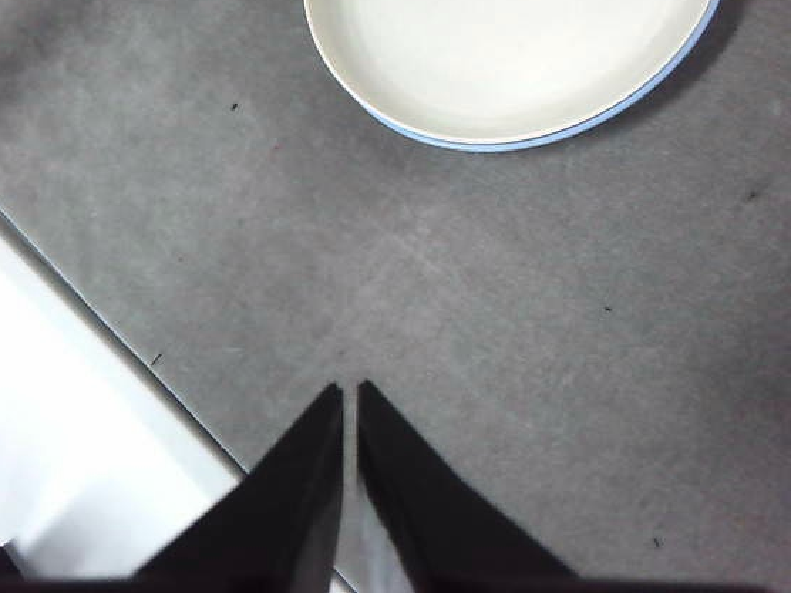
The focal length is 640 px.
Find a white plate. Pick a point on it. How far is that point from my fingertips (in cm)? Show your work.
Where the fingertips would meet: pixel (352, 403), depth ≈ 12.3 cm
White plate: pixel (482, 30), depth ≈ 33.7 cm
Forward = object depth − fingertip depth = 33.7 − 12.3 = 21.4 cm
Right of the fingertips ≈ 7.0 cm
Down from the fingertips ≈ -14.5 cm
Total distance = √(forward² + right² + down²) = √(21.4² + 7.0² + (-14.5)²) = 26.8 cm
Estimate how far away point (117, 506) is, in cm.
35.1
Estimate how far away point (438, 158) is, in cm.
33.8
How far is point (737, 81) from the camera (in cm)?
29.3
